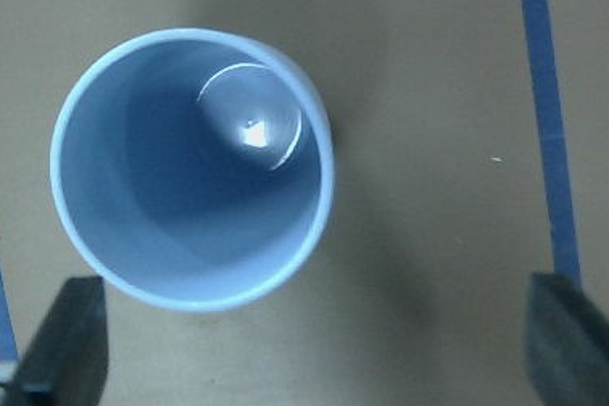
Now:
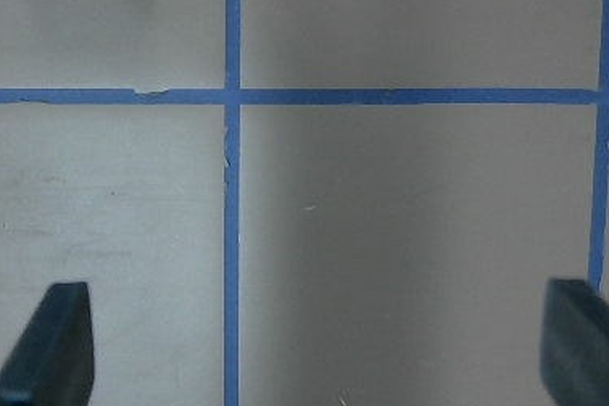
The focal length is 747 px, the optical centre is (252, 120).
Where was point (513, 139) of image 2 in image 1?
out of view
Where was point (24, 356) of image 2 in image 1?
on the gripper
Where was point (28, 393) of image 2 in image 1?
on the gripper
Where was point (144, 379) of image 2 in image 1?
out of view
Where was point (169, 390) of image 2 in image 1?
out of view
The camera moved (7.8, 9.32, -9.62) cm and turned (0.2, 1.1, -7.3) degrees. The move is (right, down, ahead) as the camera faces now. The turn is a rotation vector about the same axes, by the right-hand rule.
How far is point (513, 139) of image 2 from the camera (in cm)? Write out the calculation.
Match in image 1: out of view, so can't triangulate
Depth by eye: about 48.7 cm
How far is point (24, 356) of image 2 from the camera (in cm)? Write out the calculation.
Match in image 1: it moves with the camera, so can't triangulate
Depth by eye: about 11.4 cm
